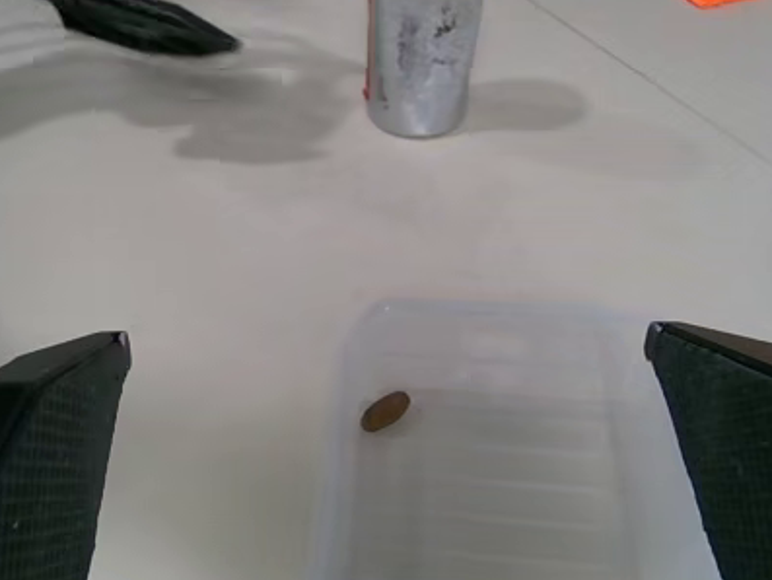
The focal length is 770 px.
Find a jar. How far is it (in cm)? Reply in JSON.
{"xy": [422, 8], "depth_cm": 33.3}
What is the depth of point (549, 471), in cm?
24.2
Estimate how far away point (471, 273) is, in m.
0.307
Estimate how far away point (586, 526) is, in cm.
22.8
